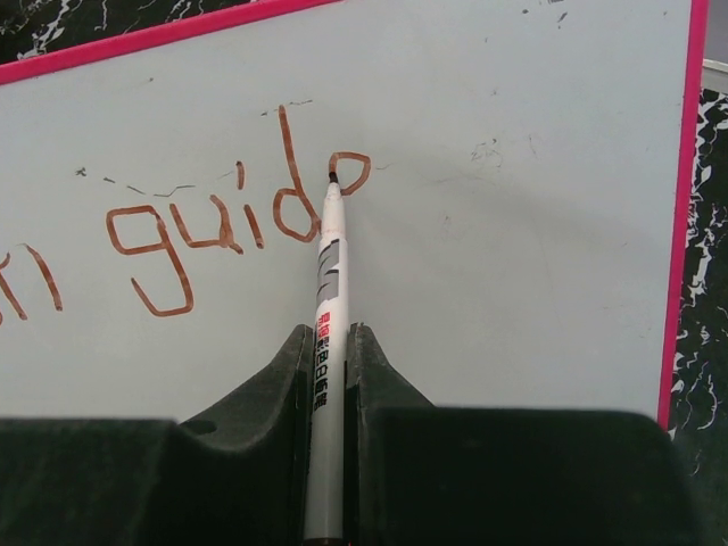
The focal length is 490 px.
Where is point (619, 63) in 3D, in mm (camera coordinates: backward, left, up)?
(-175, -90, 74)

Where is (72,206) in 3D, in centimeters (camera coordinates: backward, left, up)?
(-18.5, 11.1, 2.5)

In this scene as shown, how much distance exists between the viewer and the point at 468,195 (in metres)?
0.193

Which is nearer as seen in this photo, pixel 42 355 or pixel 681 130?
pixel 681 130

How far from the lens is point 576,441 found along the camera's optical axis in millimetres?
33

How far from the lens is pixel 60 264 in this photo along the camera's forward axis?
0.642 ft

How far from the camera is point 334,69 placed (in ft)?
0.557

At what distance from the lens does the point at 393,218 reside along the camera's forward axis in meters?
0.196

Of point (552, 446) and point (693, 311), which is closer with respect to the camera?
point (552, 446)

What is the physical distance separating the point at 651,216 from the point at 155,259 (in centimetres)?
20.3

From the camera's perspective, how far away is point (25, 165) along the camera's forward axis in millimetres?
177

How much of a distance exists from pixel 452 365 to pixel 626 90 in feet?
0.434

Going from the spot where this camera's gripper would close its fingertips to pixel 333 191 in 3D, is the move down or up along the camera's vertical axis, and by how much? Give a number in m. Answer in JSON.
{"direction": "up", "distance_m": 0.049}

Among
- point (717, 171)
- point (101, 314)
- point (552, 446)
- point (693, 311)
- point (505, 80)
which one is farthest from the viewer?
point (717, 171)

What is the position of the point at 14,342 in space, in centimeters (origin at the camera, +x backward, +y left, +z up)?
(-21.0, 15.2, -3.0)

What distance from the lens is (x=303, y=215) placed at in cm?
19.3

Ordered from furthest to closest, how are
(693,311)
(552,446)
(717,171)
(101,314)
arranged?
(717,171) > (693,311) > (101,314) > (552,446)

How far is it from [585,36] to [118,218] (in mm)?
182

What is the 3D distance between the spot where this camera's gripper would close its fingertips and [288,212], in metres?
0.064

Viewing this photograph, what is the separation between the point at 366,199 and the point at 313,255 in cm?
3.2

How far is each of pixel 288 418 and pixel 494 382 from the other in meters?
0.175

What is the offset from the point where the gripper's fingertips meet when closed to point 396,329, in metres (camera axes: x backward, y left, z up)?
(-0.070, -0.024, -0.006)

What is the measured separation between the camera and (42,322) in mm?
207

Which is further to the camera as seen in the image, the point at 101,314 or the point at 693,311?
the point at 693,311

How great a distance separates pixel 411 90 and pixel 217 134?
71 mm

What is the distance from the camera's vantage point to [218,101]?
17.2cm

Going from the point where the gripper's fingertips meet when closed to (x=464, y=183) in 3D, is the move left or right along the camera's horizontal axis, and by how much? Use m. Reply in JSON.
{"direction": "right", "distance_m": 0.048}
